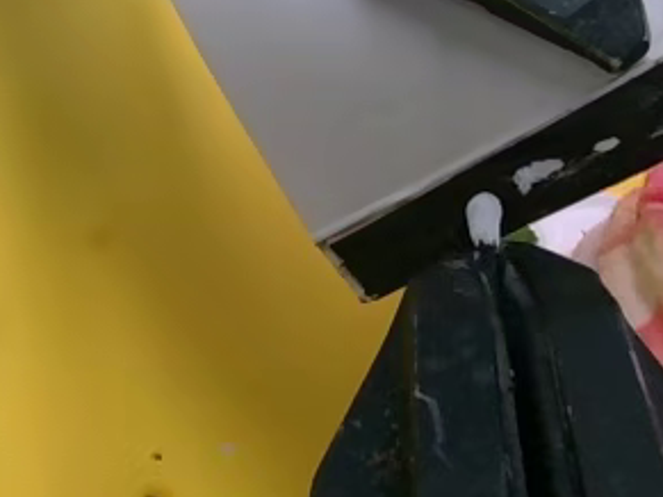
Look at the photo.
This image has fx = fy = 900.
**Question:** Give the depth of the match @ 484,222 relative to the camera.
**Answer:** Roughly 10.4 cm from the viewpoint.

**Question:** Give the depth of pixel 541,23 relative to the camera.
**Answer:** Roughly 9.5 cm from the viewpoint.

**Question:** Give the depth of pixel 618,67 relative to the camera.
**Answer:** Roughly 9.5 cm from the viewpoint.

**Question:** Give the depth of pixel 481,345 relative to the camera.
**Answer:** Roughly 7.4 cm from the viewpoint.

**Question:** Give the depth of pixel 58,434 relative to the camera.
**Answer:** Roughly 17.4 cm from the viewpoint.

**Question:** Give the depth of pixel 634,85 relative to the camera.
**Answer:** Roughly 9.7 cm from the viewpoint.

